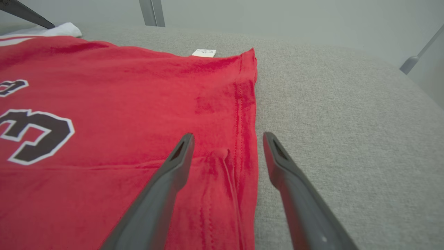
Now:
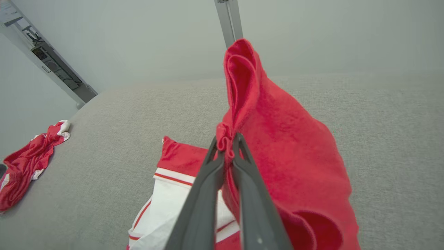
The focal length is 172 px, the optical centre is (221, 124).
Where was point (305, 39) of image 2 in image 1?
[225, 11]
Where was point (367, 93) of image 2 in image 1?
[261, 44]
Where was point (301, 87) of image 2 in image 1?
[196, 33]
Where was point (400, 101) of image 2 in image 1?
[290, 53]
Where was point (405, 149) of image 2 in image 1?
[284, 90]
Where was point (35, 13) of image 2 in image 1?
out of view
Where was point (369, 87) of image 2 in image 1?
[264, 41]
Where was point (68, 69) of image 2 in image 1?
out of view
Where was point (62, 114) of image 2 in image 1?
out of view
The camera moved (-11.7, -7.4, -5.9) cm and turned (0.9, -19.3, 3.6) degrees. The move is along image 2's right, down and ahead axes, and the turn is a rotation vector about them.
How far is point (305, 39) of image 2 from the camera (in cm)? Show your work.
In image 1: (225, 11)
Lens distortion: small
With the camera's turn undone = (225, 11) rotated by (-0.9, 19.3, -3.6) degrees = (278, 6)
Parallax in y = 6 − 39 = -33 px
Pixels from centre = 6 − 124 = -118 px
Depth = (focal length × move down − pixels from centre × move ahead) / parallax = (172 × (-7.4) − (-118) × (-5.9)) / (-33) = (-1272.8 − 696.2) / (-33) = -1969 / (-33) = 59.7 cm
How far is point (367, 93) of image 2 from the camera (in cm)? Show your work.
In image 1: (261, 44)
Lens distortion: small
With the camera's turn undone = (261, 44) rotated by (-0.9, 19.3, -3.6) degrees = (323, 31)
Parallax in y = 31 − 93 = -62 px
Pixels from centre = 31 − 124 = -93 px
Depth = (focal length × move down − pixels from centre × move ahead) / parallax = (172 × (-7.4) − (-93) × (-5.9)) / (-62) = (-1272.8 − 548.7) / (-62) = -1821.5 / (-62) = 29.4 cm
